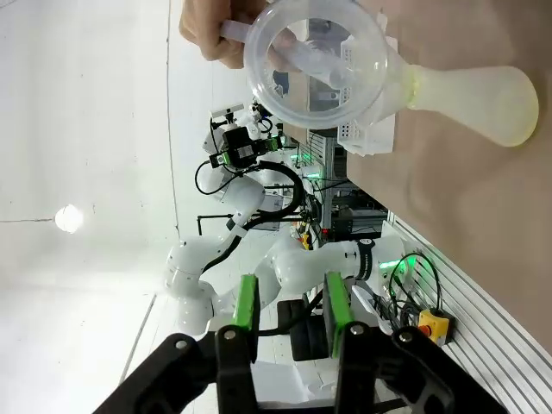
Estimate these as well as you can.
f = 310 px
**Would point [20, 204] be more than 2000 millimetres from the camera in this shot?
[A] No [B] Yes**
B

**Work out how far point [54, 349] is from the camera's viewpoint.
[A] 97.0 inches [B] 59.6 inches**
A

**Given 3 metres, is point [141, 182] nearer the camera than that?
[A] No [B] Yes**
A

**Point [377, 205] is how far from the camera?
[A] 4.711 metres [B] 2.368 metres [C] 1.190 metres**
B

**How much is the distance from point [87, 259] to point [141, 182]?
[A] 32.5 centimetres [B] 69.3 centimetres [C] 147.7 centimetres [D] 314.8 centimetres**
C

